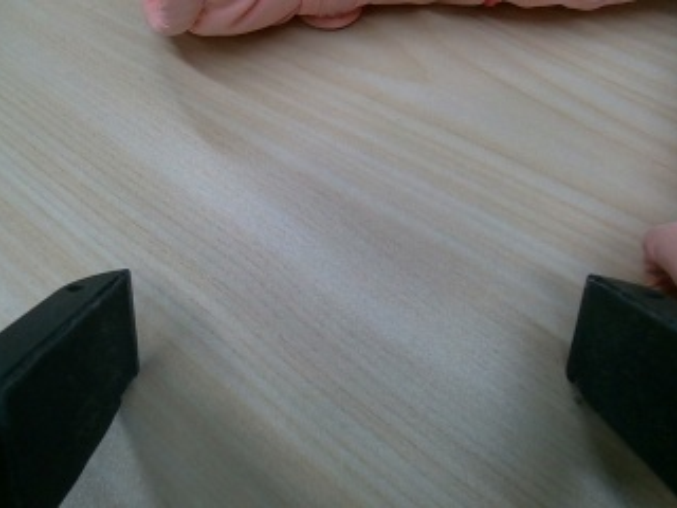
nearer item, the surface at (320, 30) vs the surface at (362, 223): the surface at (362, 223)
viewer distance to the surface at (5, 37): 14 cm
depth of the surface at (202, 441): 9 cm
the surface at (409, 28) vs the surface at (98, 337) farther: the surface at (409, 28)
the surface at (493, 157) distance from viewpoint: 13 cm
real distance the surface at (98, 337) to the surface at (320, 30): 12 cm
